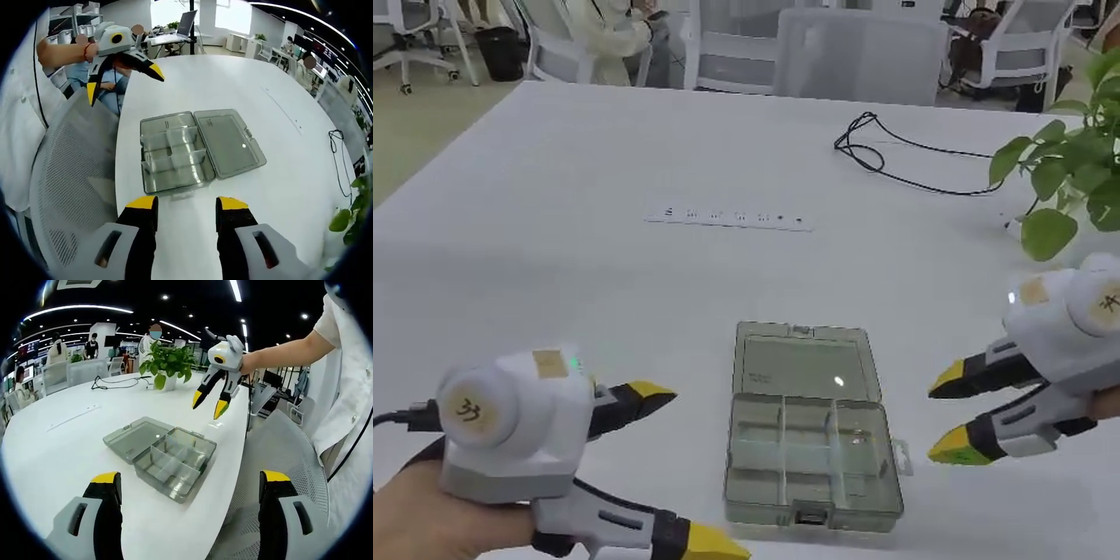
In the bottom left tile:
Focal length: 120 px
how far away is pixel (232, 490) from the camera in this shot
I need it in mm.
219
Is pixel (211, 357) more in the foreground than pixel (158, 493)?
No
Estimate the distance between the camera and pixel (277, 426). I need it in mm.
289
please estimate depth for pixel (152, 502)
I need it in mm.
175
how far is pixel (186, 521) from pixel (211, 357) in real life
I need it in mm.
336
Which object has the greater depth, pixel (186, 521) or pixel (89, 459)?
pixel (89, 459)
How much distance lies between pixel (232, 490) and pixel (158, 493), point to point? I need it in mm.
154
